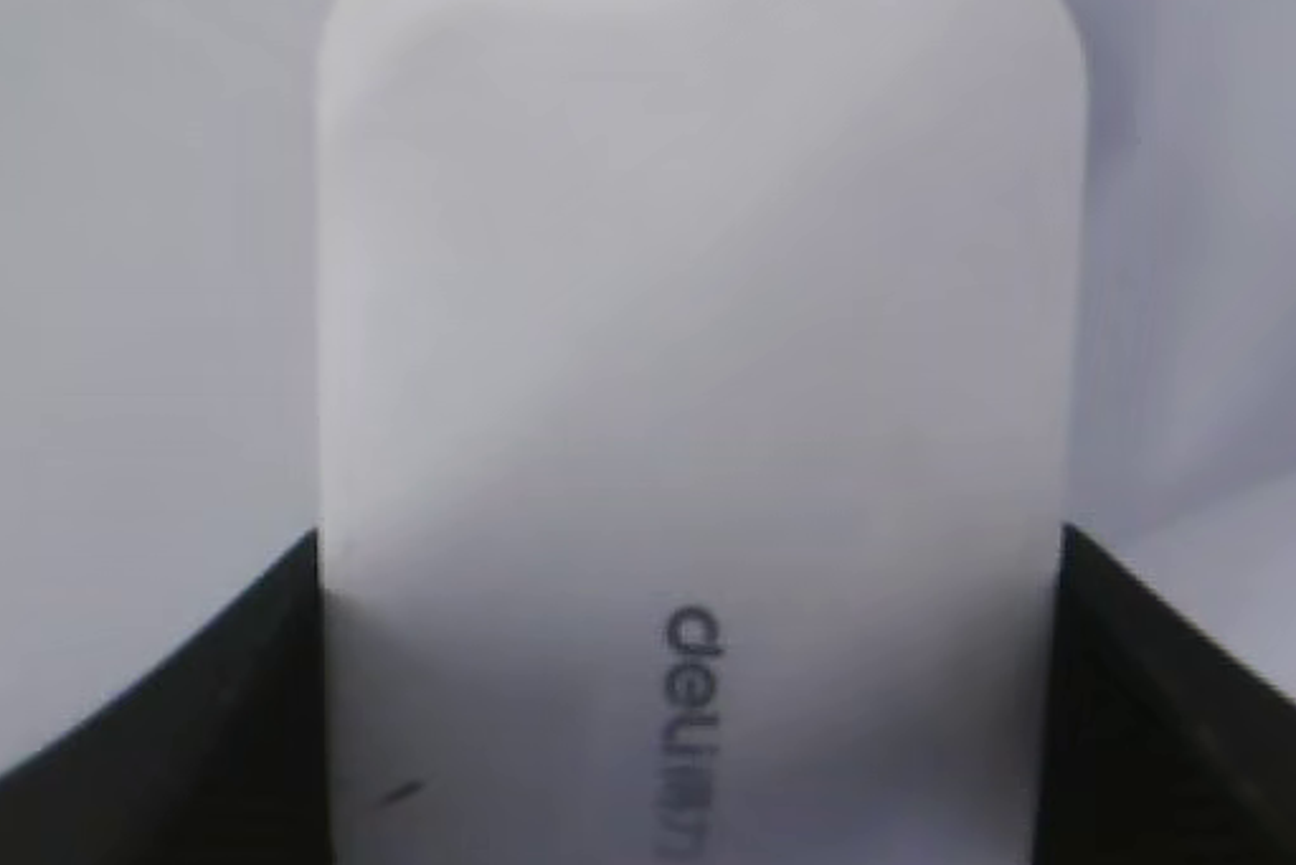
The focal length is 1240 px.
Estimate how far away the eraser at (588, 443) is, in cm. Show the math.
True size: about 5.8 cm
Edges: (322, 443), (1065, 445)
Size in the image = sqrt((1065 - 322)^2 + (445 - 443)^2) = 743 px
Distance = focal length * true size / size in the image = 1240 * 5.8 / 743 = 9.7 cm
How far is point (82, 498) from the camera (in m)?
0.143
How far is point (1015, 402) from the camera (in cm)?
9.8
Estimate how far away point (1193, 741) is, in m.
0.081
